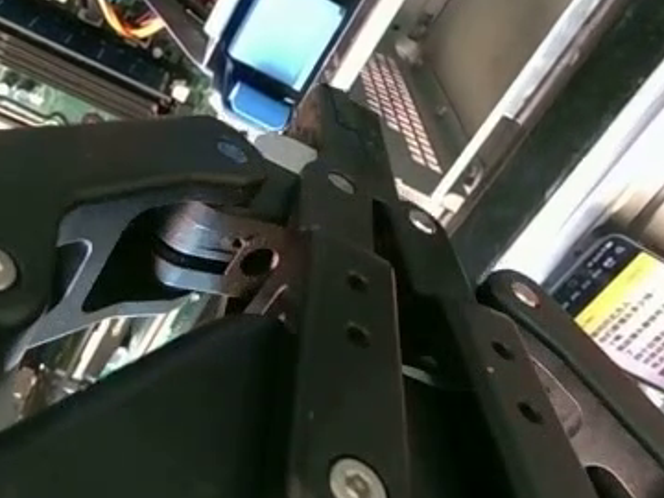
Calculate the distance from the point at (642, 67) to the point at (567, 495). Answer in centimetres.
13.9 cm.
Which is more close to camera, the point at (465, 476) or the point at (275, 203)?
The point at (465, 476).
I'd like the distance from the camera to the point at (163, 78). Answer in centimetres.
32.6 cm.
